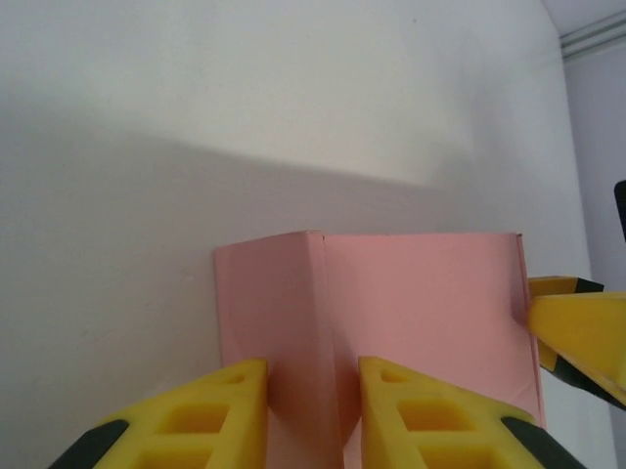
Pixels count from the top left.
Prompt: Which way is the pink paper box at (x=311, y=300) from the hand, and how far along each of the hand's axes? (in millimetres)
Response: left by 1 mm; up by 23 mm; back by 1 mm

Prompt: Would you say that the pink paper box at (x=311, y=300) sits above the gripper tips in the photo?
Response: yes

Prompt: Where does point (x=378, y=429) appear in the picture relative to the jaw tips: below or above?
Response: below

